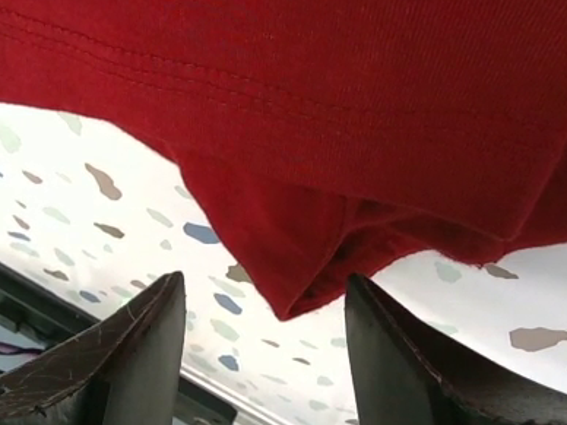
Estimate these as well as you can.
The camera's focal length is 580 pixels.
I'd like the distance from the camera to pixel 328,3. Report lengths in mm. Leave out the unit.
90
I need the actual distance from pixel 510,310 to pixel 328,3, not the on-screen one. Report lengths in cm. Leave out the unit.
11.7
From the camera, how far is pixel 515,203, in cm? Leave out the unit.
9.6
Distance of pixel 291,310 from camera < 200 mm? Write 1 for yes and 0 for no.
1
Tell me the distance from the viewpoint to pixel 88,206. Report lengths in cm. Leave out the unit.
23.4
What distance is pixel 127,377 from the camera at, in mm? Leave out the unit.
89
